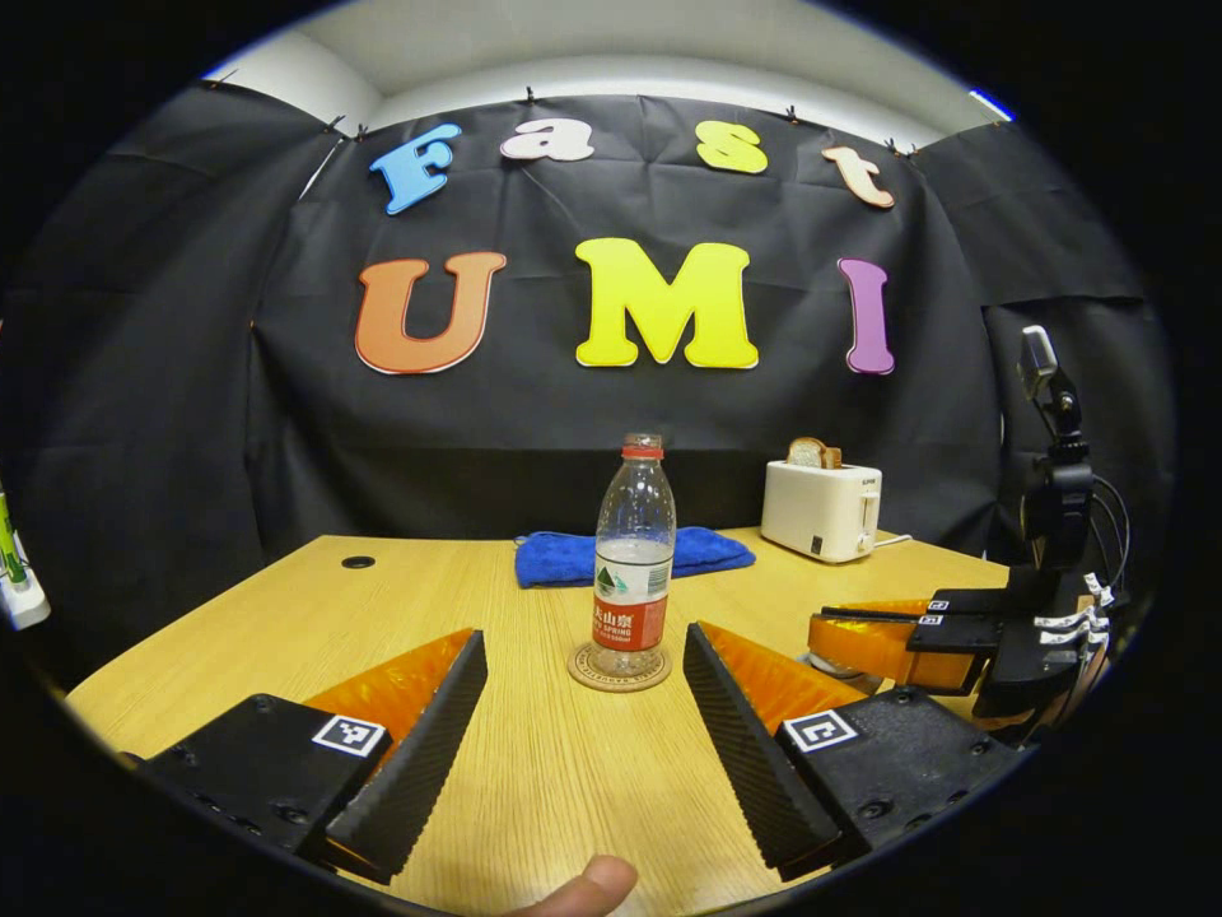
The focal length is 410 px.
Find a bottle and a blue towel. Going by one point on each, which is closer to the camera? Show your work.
Bottle: pixel (635, 536), depth ≈ 27.5 cm
Blue towel: pixel (556, 555), depth ≈ 54.9 cm
Depths: 27.5 < 54.9
Closer to the camera: bottle
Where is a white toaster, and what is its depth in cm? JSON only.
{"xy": [822, 501], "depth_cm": 53.1}
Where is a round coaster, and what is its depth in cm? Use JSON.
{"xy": [578, 664], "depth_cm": 30.1}
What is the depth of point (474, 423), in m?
0.661
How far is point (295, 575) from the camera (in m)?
0.416
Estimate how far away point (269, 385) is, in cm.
58.3
